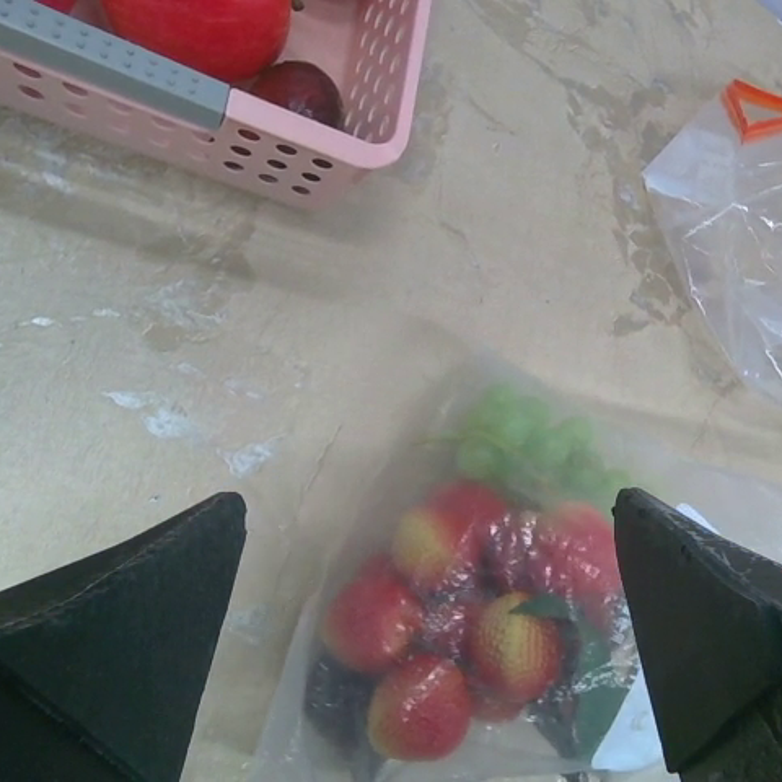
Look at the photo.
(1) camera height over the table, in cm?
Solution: 28.9 centimetres
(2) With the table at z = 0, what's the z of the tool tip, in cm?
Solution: 15.5 centimetres
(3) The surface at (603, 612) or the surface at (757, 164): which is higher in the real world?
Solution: the surface at (603, 612)
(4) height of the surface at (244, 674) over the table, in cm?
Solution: 0.0 centimetres
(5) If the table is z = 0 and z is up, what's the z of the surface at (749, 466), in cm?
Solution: 0.0 centimetres
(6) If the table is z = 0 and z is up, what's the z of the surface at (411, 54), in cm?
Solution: 8.2 centimetres
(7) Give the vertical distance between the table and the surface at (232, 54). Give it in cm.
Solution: 4.9 centimetres
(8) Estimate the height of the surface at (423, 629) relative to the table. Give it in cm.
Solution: 7.8 centimetres
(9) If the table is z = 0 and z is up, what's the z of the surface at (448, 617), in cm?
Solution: 8.1 centimetres
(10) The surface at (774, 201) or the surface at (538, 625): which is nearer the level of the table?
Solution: the surface at (774, 201)
